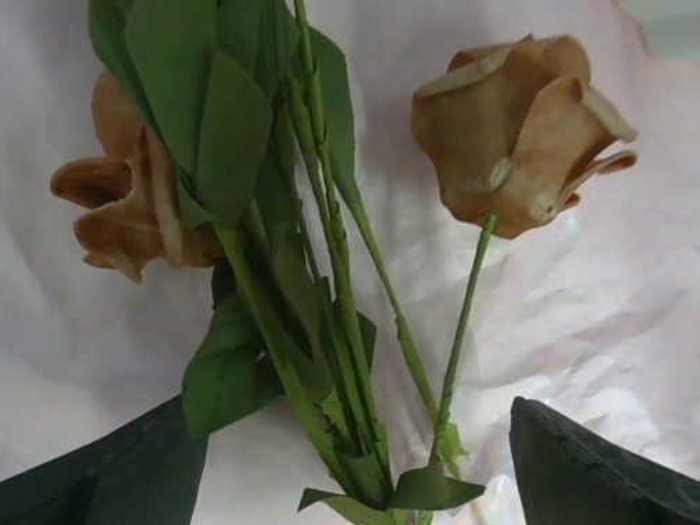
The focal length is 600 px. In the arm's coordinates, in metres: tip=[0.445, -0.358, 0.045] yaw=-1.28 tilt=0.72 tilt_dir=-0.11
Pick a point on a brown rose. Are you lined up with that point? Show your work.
Brown rose: pixel (515, 125)
Going straight down, the gripper lands at: (354, 406)
Gap right in the picture ≈ 0.028 m
Gap up in the picture ≈ 0.066 m
Picture right, in the arm's axes = (cos(yaw), sin(yaw)) = (cos(-1.28), sin(-1.28)) = (0.287, -0.958)
Picture up, in the arm's axes = (-sin(yaw), cos(yaw)) = (0.958, 0.287)
Move = gap right × picture right + gap up × picture up = 0.028 × (0.287, -0.958) + 0.066 × (0.958, 0.287) = (0.071, -0.008) m
New position = tip + move = (0.445, -0.358) + (0.071, -0.008) = (0.516, -0.366) m
Distance to move = √(0.071² + (-0.008)²) = 0.071 m
Lined up (within 0.02 m)? 0.071 ≥ 0.02, so no
